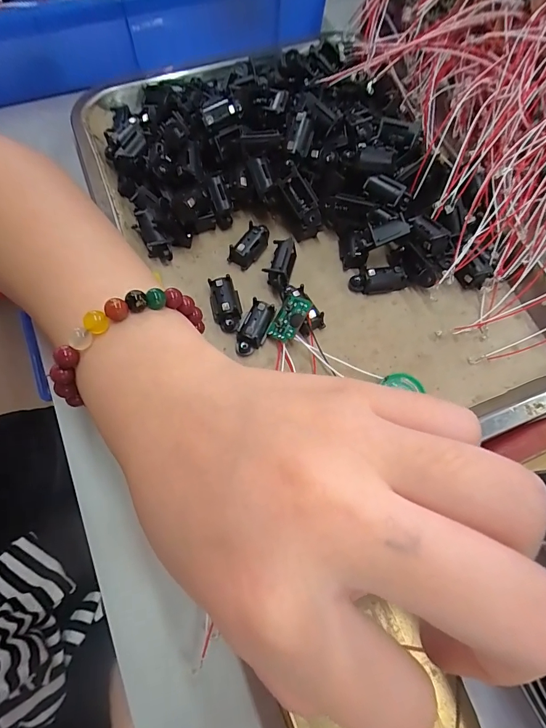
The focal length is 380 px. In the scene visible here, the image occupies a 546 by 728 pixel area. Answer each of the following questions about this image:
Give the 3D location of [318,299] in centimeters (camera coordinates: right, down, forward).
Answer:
(3.1, -4.4, 25.3)

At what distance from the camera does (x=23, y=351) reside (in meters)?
1.111

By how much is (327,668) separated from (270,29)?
414 mm

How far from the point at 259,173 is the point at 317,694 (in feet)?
0.852

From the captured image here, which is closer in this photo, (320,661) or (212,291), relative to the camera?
(320,661)

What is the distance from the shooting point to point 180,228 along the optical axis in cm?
24.6

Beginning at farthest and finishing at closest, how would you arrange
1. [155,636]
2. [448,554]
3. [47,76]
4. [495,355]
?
1. [47,76]
2. [495,355]
3. [155,636]
4. [448,554]

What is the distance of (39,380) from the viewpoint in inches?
30.74

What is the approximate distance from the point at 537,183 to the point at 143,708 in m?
0.362

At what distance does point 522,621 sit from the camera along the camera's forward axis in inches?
2.48

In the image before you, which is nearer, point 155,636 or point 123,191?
point 155,636

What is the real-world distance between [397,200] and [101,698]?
1.464 feet

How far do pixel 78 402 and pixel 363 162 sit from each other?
216mm

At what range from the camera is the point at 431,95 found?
27.9 cm

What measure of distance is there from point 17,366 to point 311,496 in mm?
1286

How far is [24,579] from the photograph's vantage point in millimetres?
289

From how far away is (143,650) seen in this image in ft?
0.592

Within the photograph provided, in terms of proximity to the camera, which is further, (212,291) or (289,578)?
(212,291)

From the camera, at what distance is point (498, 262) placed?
24.7 cm

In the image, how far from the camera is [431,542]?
0.069 metres

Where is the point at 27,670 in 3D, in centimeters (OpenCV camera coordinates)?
(-14.7, 18.3, 22.6)

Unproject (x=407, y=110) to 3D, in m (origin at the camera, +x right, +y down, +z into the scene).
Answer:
(0.102, -0.193, 0.287)

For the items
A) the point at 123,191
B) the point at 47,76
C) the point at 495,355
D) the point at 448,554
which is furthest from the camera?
the point at 47,76
